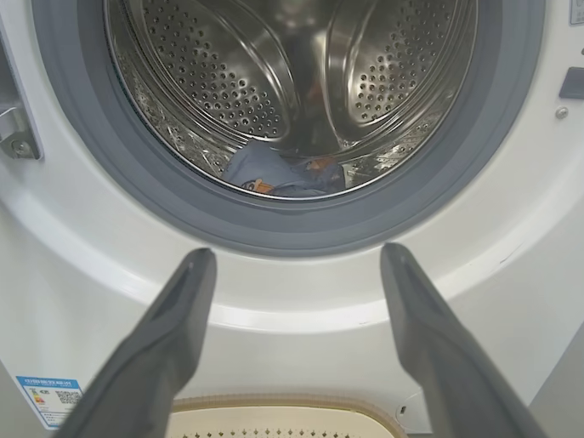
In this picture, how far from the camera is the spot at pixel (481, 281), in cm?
35.0 centimeters.
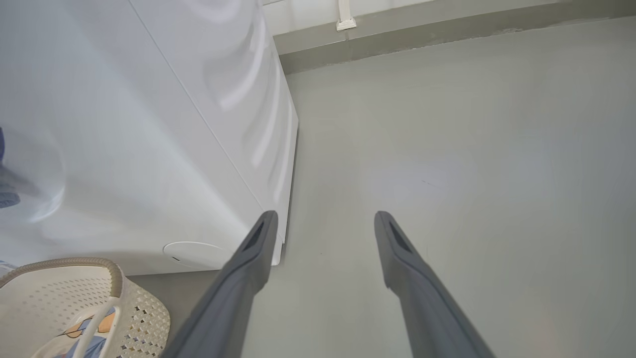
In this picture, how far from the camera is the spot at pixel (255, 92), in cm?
35.3 centimeters.
